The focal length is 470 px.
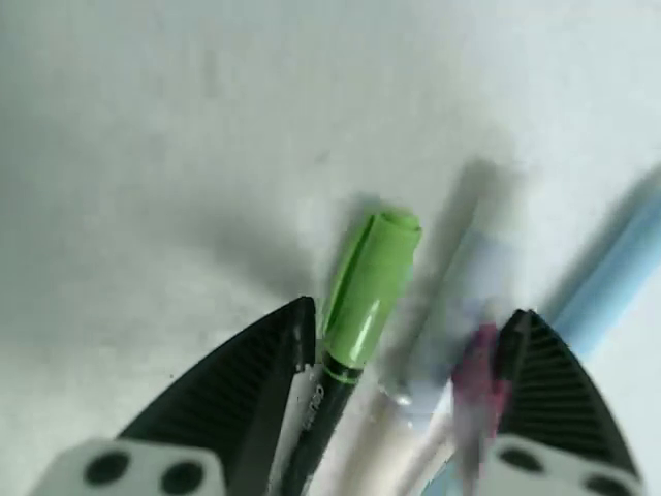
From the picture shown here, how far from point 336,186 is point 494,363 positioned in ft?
0.204

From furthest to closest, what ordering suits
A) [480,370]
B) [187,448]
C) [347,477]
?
[347,477], [480,370], [187,448]

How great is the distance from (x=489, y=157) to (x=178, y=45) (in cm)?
8.8

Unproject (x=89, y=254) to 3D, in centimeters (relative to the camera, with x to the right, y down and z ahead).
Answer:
(-7.1, 0.4, 14.1)

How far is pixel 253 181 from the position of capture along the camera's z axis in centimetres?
13.3

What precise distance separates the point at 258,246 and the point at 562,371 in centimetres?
8.5

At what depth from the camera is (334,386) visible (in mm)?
141

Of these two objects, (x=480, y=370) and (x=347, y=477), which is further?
(x=347, y=477)

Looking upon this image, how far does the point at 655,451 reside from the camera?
0.168 m

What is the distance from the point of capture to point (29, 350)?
0.505 feet

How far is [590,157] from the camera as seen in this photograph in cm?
12.9

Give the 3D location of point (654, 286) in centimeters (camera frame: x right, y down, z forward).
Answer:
(10.0, 1.4, 14.3)

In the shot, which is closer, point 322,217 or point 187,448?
point 187,448

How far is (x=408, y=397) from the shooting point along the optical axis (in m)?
0.152

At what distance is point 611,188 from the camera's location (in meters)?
0.133

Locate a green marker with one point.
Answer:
(370,275)

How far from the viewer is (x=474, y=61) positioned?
12.1 cm
